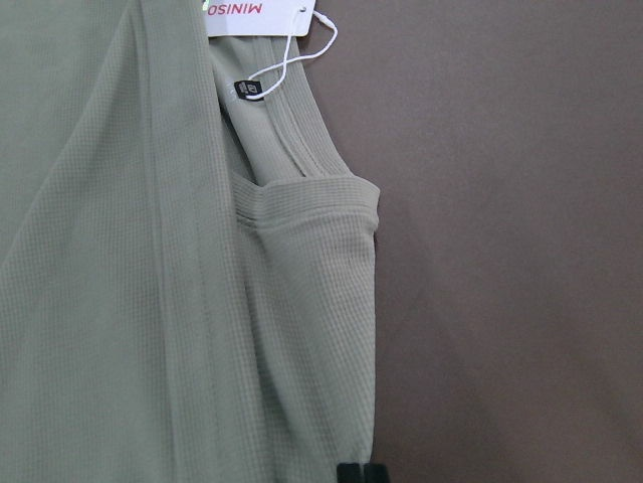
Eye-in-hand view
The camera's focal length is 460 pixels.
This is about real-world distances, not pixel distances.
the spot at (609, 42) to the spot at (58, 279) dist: 30.9 centimetres
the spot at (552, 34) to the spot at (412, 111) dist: 8.6 centimetres
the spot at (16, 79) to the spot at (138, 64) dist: 8.7 centimetres
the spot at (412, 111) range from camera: 24.3 centimetres
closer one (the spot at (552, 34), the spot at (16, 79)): the spot at (552, 34)
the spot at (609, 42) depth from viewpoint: 24.0 centimetres
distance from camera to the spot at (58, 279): 23.7 centimetres
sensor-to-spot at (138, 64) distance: 27.8 centimetres
